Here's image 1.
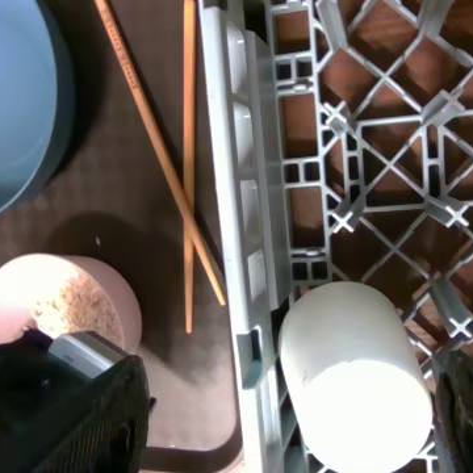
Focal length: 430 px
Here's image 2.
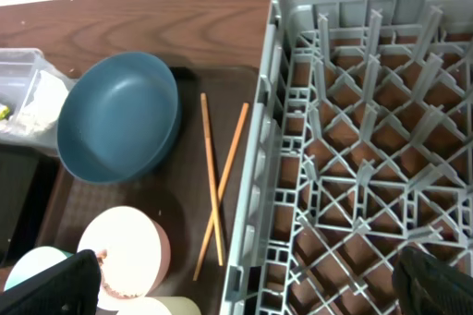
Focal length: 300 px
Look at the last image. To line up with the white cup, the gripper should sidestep left.
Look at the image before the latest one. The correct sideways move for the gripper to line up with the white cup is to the right.
